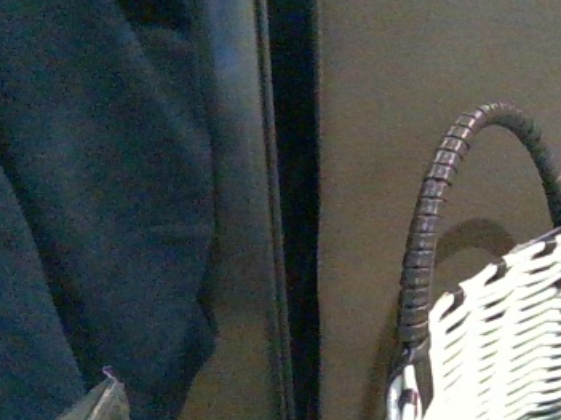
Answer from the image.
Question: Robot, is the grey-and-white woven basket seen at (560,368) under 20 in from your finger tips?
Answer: yes

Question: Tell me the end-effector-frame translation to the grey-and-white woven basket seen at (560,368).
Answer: 5.1 in to the right, 6.8 in down and 8.1 in forward

